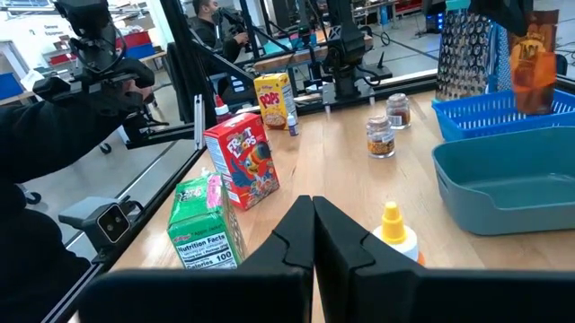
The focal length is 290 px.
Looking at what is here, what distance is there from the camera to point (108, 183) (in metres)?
2.948

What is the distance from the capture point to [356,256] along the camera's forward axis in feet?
0.208

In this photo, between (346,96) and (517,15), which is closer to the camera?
(517,15)

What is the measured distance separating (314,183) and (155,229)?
24.9 cm

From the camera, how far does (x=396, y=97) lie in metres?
0.545

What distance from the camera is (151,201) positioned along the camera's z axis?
0.516 meters

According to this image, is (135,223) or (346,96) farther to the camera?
(346,96)

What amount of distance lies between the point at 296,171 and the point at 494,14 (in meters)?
0.345

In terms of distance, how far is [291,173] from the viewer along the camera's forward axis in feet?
1.605

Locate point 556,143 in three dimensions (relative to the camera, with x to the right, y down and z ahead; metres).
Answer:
(0.293, -0.019, 0.314)

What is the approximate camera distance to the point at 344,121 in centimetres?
64.3

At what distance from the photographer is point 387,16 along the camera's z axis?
462.4 centimetres

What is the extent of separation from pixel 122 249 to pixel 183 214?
26.5cm

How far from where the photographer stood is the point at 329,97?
29.43 inches

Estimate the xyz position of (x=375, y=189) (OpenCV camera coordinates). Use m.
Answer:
(0.119, 0.040, 0.393)

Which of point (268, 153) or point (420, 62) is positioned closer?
point (268, 153)

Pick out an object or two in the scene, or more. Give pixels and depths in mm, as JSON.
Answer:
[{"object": "blue tray", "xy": [503, 113], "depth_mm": 445}, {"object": "packet", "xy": [532, 58], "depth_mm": 360}, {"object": "table", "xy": [337, 193], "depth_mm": 407}]

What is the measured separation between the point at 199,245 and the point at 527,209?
0.903 feet
